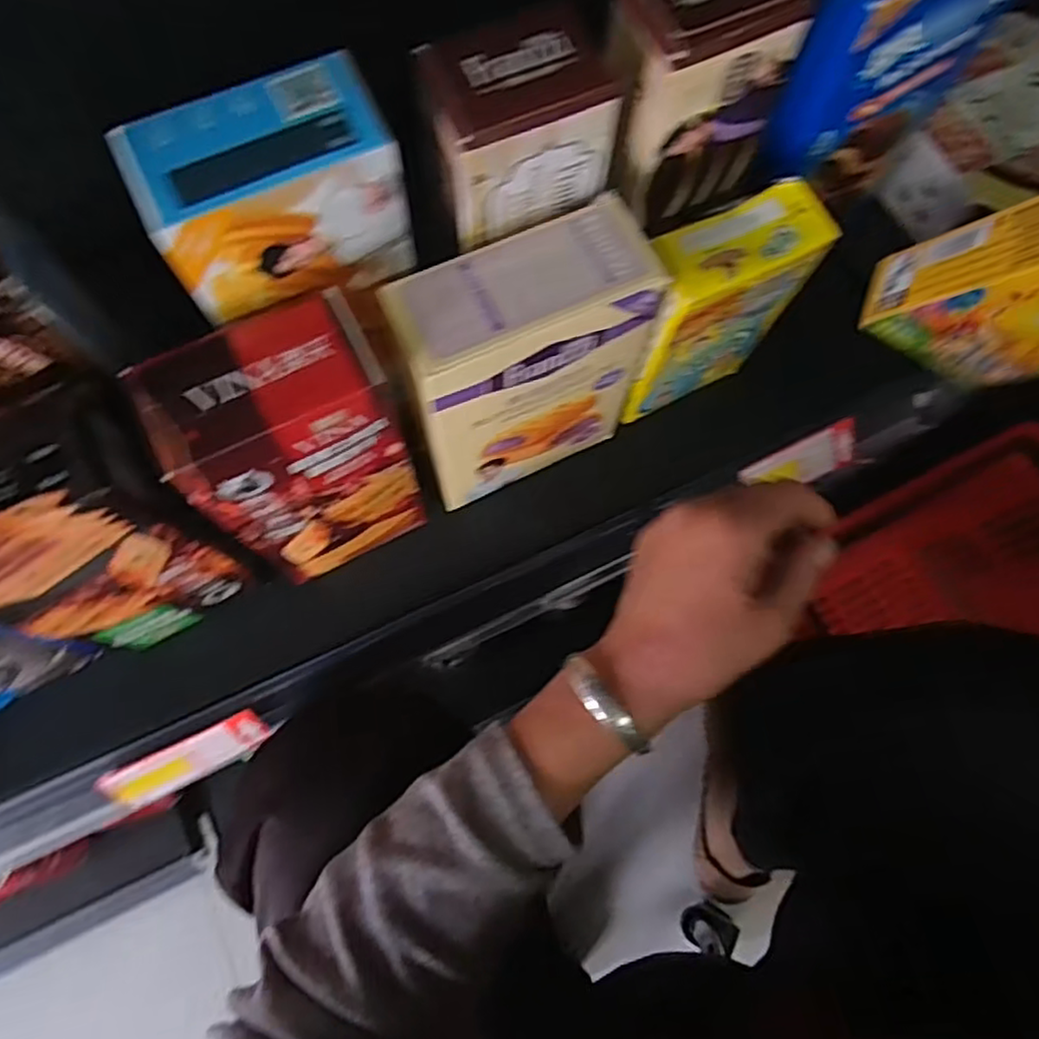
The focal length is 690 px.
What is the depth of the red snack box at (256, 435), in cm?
35.3
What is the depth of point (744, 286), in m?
0.387
